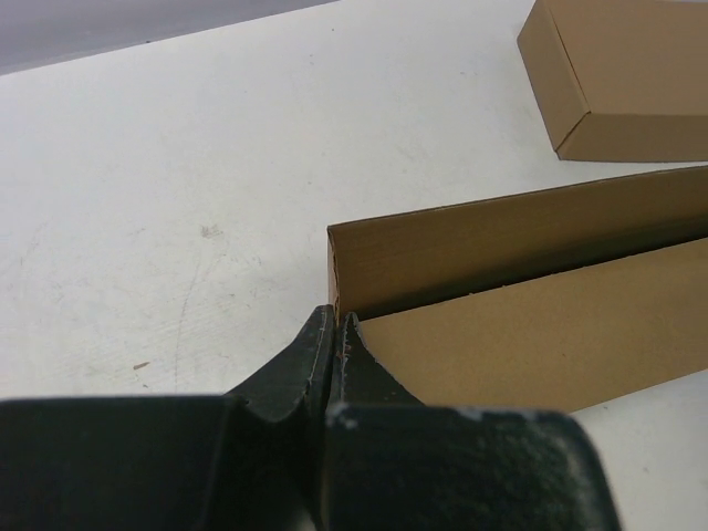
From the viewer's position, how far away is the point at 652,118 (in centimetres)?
43.6

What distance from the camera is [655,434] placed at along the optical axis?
364mm

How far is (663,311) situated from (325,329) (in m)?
0.176

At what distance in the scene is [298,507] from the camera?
69 mm

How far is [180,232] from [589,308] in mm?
333

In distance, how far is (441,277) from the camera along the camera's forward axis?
0.190 metres

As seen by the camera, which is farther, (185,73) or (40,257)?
(185,73)

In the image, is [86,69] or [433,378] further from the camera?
[86,69]

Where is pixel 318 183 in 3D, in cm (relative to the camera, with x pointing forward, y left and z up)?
(43.2, 3.3, 8.7)

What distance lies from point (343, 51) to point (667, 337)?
0.453m

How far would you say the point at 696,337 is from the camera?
0.204m

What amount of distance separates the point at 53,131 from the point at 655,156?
2.090 ft

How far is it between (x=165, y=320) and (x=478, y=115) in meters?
0.393

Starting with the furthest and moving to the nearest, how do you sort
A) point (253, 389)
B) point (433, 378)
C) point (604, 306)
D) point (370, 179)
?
point (370, 179)
point (604, 306)
point (433, 378)
point (253, 389)

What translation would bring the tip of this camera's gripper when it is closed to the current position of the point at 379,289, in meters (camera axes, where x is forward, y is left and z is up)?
(0.029, -0.017, 0.009)

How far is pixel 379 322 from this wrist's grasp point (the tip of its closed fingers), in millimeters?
39

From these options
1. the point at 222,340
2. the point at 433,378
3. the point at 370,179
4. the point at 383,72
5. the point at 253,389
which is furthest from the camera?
the point at 383,72

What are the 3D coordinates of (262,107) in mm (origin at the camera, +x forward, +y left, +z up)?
(463, 95, 174)

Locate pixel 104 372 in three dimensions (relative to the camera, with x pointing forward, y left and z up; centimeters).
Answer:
(33.9, 19.4, -8.0)

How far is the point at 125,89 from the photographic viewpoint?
17.89 inches

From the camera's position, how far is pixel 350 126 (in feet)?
1.528

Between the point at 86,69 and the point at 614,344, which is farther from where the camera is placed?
the point at 86,69

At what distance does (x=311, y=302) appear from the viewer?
1.249 feet

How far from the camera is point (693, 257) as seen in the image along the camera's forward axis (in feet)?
0.710

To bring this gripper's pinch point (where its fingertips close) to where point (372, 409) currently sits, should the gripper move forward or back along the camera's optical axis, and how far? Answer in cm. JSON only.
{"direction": "back", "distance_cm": 11.5}

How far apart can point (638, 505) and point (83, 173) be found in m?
0.560

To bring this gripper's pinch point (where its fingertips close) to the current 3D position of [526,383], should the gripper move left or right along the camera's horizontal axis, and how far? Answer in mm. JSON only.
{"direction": "right", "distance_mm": 78}
